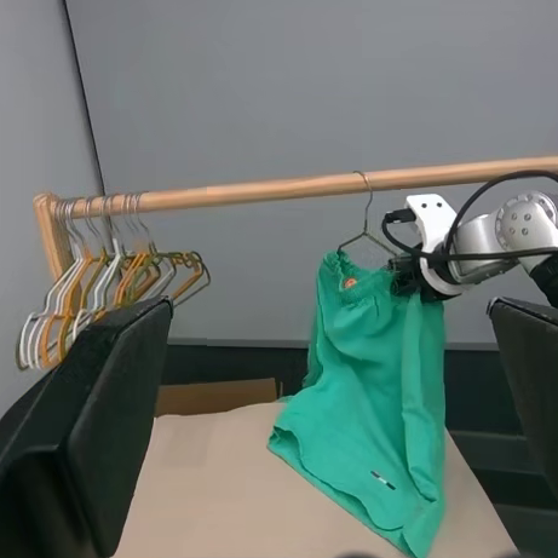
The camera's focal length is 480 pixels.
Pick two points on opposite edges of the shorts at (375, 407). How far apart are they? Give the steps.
Actual size ≈ 23.9 cm
Edges: (346, 510), (410, 290)
Size in the image = √((410 - 346)² + (510 - 290)²) = 229 px
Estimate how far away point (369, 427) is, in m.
0.581
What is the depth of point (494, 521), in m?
0.449
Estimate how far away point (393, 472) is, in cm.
51.6
